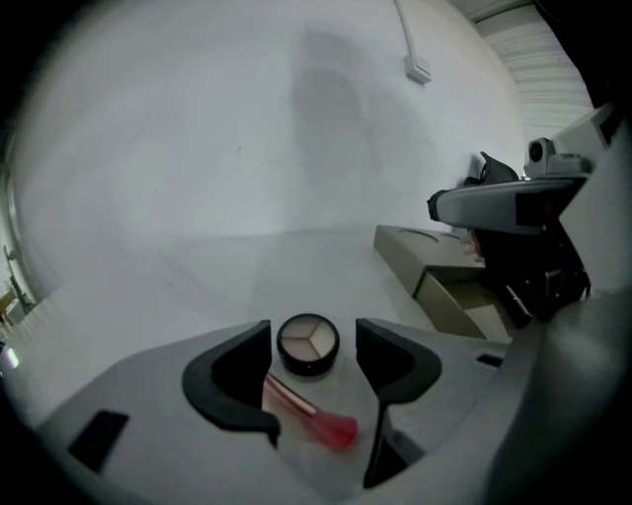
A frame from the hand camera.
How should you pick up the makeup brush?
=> Grip it gently by the handle, keeping off the bristles.
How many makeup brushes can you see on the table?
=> I can see one makeup brush.
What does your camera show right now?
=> My open gripper is over a white table with a round three-section makeup compact and a pink-bristled brush, while an open cardboard box and another robotic gripper are off to the right.
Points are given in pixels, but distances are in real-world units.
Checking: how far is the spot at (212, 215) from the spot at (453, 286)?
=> approx 19.8 inches
